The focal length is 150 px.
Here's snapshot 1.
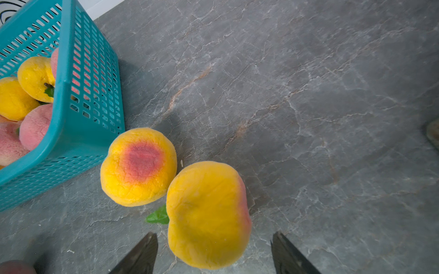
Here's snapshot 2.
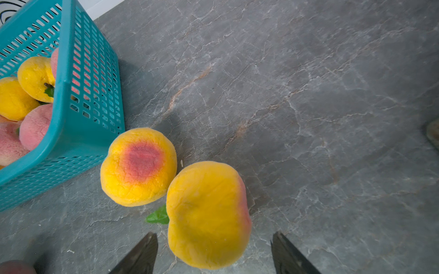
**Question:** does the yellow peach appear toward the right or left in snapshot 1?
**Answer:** left

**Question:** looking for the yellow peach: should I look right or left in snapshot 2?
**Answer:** left

